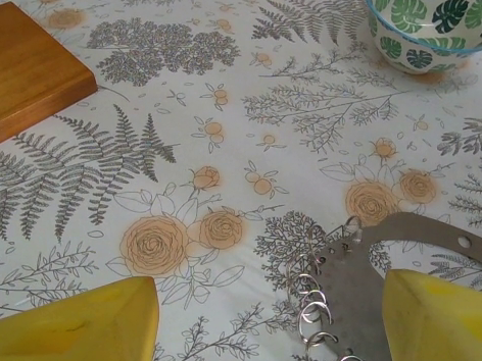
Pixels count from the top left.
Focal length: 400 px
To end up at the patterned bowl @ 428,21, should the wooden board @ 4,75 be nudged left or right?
right

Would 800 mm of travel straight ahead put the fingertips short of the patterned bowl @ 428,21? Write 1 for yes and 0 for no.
0

